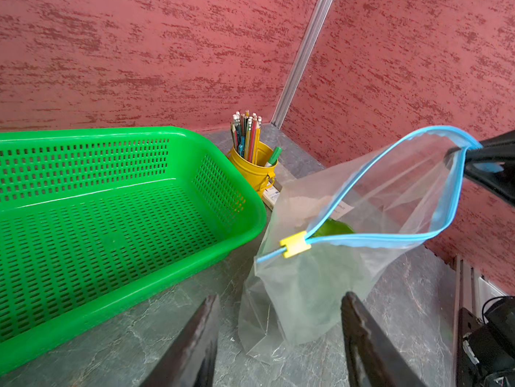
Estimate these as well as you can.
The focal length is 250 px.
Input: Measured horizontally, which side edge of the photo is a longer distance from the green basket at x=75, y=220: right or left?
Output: Right.
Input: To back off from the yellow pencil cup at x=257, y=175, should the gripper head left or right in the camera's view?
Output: Right.
